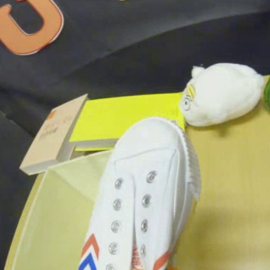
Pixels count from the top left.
camera range to the white plush toy at [222, 94]	42.5 centimetres
distance from camera to the wooden table at [260, 199]	31.2 centimetres
camera proximity the tan card at [55, 134] vs the open pale storage box at [49, 234]	The open pale storage box
